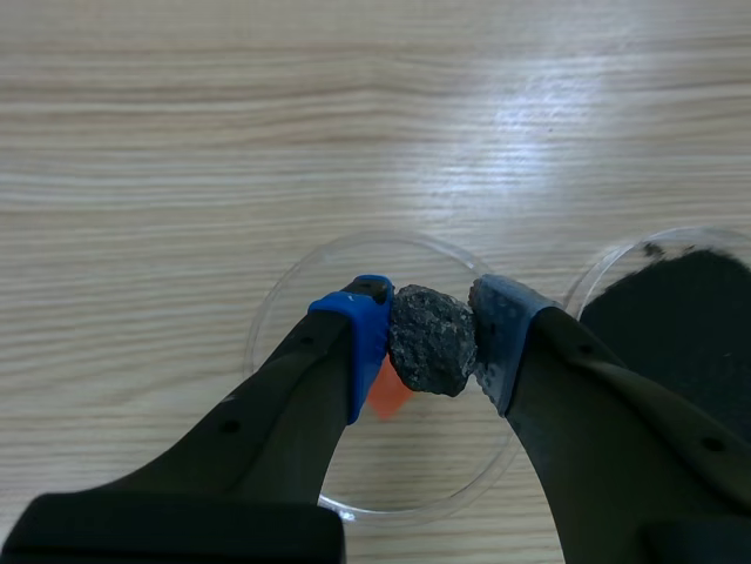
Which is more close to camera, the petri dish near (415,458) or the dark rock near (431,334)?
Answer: The dark rock
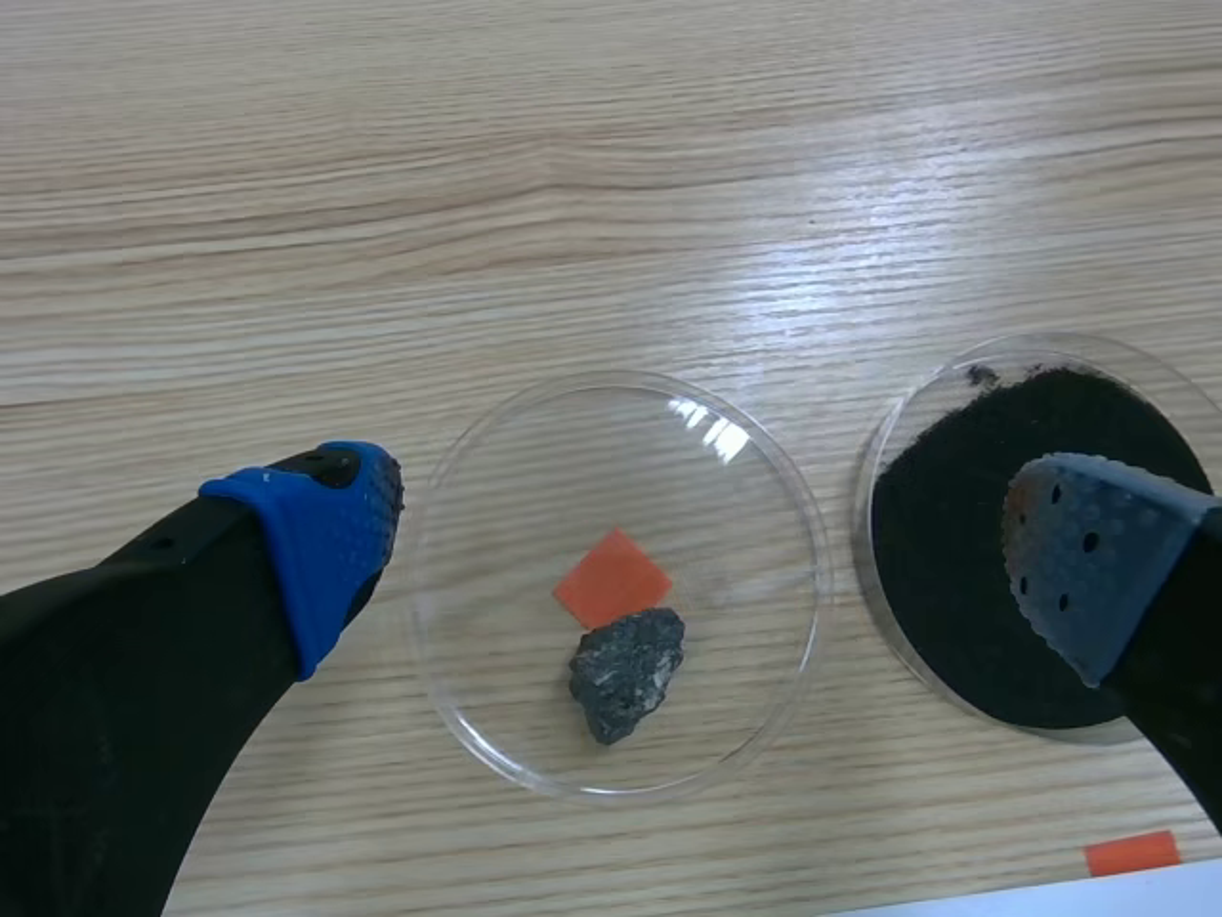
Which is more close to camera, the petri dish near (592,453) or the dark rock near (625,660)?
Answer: The dark rock
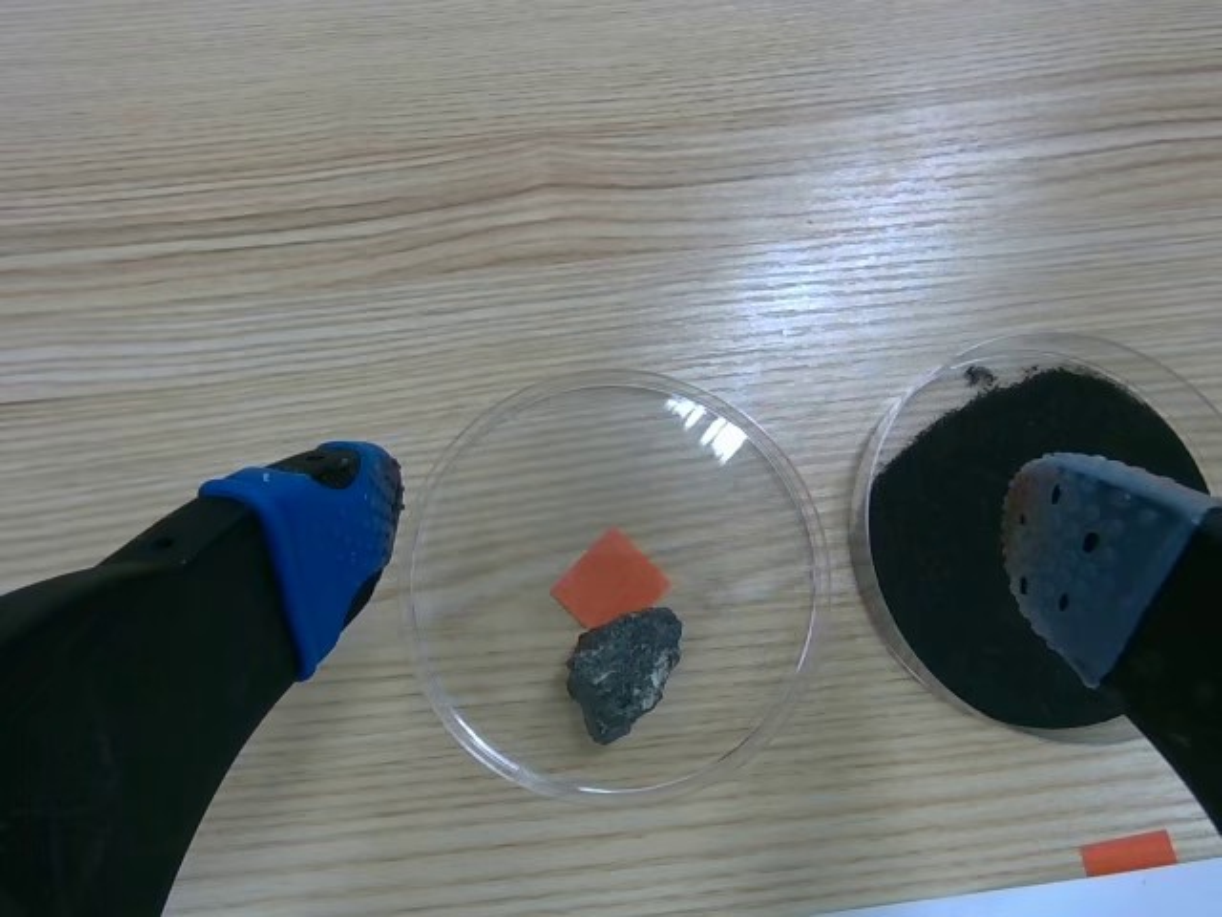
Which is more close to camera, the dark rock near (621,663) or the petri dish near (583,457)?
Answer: The dark rock
